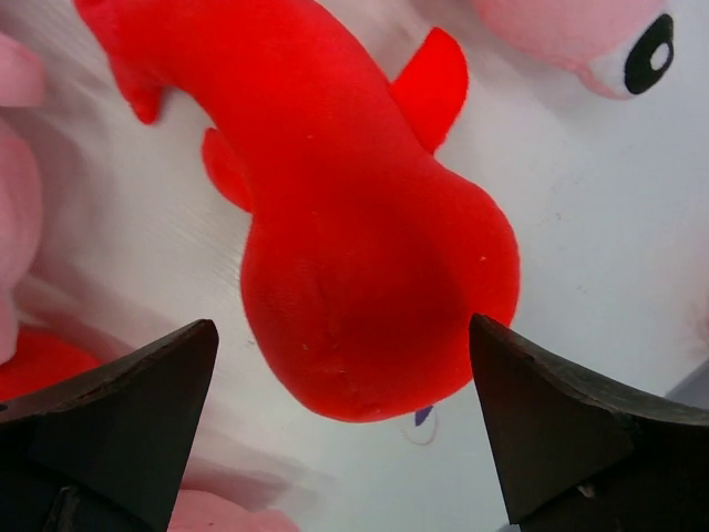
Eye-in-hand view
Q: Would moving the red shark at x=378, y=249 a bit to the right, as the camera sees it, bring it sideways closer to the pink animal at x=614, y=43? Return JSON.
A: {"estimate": "yes"}
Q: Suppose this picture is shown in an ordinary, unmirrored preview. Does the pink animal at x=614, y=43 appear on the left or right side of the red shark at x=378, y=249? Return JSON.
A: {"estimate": "right"}
